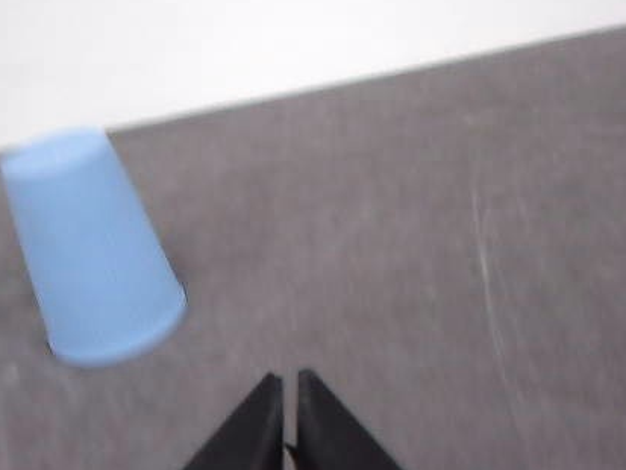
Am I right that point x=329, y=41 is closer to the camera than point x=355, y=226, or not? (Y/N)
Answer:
N
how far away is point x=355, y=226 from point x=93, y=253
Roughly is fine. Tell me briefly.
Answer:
That's roughly 17 centimeters.
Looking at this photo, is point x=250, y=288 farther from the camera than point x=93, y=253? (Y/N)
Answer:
Y
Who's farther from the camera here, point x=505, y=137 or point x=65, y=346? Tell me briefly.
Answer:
Point x=505, y=137 sits farther back.
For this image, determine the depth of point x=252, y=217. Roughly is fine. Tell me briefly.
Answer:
Somewhere near 49 centimeters.
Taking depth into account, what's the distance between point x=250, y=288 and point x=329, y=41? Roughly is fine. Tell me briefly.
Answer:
Just about 38 centimeters.
